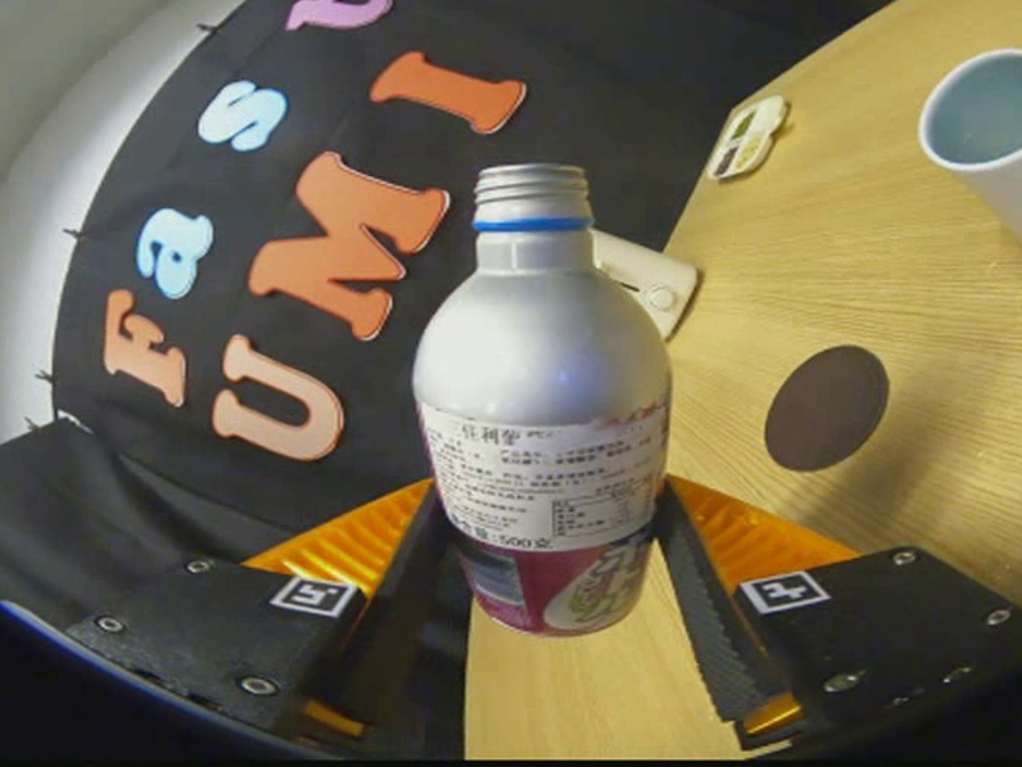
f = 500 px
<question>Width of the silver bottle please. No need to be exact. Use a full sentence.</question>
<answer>The silver bottle is approximately 58 mm in width.</answer>
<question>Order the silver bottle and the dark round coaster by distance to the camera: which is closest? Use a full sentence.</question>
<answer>From the camera's viewpoint, the closer of the silver bottle and the dark round coaster is the silver bottle.</answer>
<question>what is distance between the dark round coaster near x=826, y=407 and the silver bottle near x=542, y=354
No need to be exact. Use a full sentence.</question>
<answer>The dark round coaster and the silver bottle sit about 181 mm from each other.</answer>
